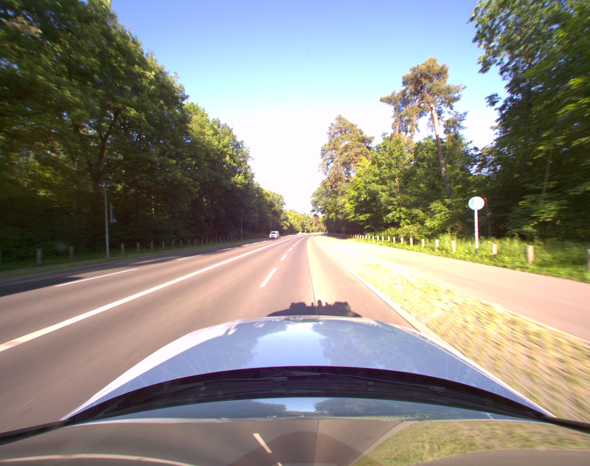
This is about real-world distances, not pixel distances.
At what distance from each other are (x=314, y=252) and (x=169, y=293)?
11.5 m

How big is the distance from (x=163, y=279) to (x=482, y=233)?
63.6ft

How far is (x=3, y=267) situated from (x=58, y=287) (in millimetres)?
8394

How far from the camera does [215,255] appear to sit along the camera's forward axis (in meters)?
14.7

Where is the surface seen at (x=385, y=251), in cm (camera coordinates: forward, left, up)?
(1565, -611, -138)

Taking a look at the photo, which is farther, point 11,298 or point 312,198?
point 312,198

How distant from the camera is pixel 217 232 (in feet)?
136

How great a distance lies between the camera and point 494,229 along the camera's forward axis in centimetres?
1545

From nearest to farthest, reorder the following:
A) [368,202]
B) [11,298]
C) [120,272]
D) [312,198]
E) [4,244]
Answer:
[11,298] < [120,272] < [4,244] < [368,202] < [312,198]

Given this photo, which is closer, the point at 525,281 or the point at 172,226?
the point at 525,281

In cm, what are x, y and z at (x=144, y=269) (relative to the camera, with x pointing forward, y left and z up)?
(918, 643, -156)

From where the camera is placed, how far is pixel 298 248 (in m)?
20.2

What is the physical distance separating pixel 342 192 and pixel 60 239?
3872cm

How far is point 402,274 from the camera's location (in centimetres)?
739

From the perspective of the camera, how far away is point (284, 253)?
15746mm

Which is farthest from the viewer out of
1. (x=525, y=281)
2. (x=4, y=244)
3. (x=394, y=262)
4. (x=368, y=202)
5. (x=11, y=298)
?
(x=368, y=202)

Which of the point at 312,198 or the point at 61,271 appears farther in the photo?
the point at 312,198

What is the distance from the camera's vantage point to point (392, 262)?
10.4 m

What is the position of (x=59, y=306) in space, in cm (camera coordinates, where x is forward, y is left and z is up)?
(466, 505, -155)

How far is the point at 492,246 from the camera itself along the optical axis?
30.8 feet

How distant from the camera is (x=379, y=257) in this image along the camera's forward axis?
1253 cm

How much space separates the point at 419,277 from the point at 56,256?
20.7 metres

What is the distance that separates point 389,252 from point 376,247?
4.63m
